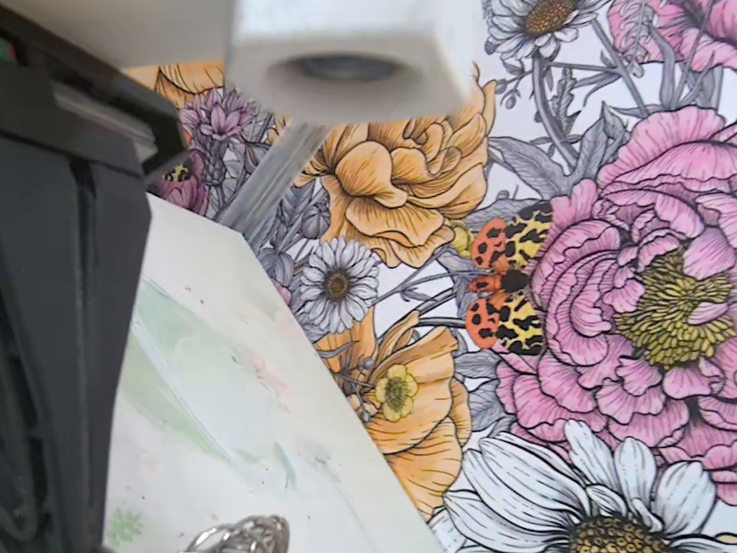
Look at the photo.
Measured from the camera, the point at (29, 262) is 96 millimeters away.
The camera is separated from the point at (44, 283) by 99 millimeters.
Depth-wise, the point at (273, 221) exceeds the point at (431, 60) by 844 millimeters.
